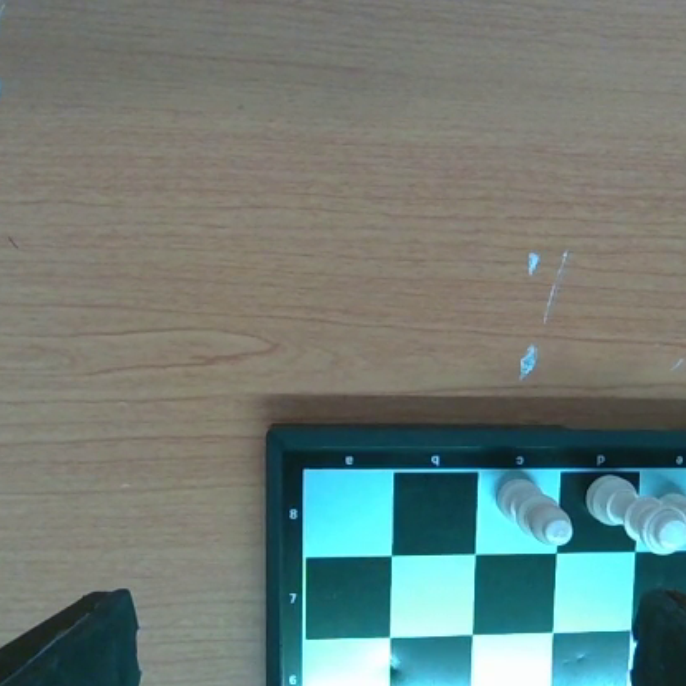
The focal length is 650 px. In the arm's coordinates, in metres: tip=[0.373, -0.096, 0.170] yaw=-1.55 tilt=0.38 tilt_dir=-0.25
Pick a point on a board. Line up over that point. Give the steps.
Board: at (448, 652)
Where the gripper would land: (344, 468)
Offset right in the image ≈ 0.039 m
Offset up in the image ≈ -0.071 m
Image right, in the arm's axes = (cos(yaw), sin(yaw)) = (cos(-1.55), sin(-1.55)) = (0.021, -1.000)
Image up, in the arm's axes = (-sin(yaw), cos(yaw)) = (1.000, 0.021)
Move = offset right × image right + offset up × image up = 0.039 × (0.021, -1.000) + (-0.071) × (1.000, 0.021) = (-0.070, -0.040) m
New position = tip + move = (0.373, -0.096) + (-0.070, -0.040) = (0.303, -0.136) m
Distance to move = √((-0.070)² + (-0.040)²) = 0.081 m
Lined up already (within 0.02 m)? 0.081 ≥ 0.02, so no
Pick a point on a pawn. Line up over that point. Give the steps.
Pawn: at (523, 501)
Where the gripper would land: (344, 468)
Offset right in the image ≈ 0.061 m
Offset up in the image ≈ -0.009 m
Image right, in the arm's axes = (cos(yaw), sin(yaw)) = (cos(-1.55), sin(-1.55)) = (0.021, -1.000)
Image up, in the arm's axes = (-sin(yaw), cos(yaw)) = (1.000, 0.021)
Move = offset right × image right + offset up × image up = 0.061 × (0.021, -1.000) + (-0.009) × (1.000, 0.021) = (-0.008, -0.061) m
New position = tip + move = (0.373, -0.096) + (-0.008, -0.061) = (0.365, -0.157) m
Distance to move = √((-0.008)² + (-0.061)²) = 0.062 m
Lined up already (within 0.02 m)? 0.062 ≥ 0.02, so no
